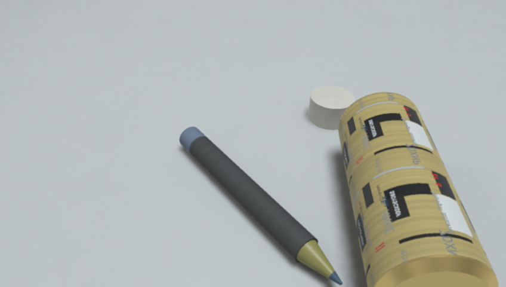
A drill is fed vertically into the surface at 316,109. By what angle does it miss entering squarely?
approximately 90 degrees

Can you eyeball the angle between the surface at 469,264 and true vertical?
approximately 42 degrees

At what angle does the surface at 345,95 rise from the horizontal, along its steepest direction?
approximately 0 degrees

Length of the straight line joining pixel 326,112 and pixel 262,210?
approximately 11.0 cm

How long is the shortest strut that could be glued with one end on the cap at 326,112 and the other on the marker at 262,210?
approximately 8.2 cm

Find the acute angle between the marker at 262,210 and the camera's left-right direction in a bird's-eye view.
approximately 53 degrees

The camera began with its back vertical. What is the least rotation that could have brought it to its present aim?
approximately 38 degrees

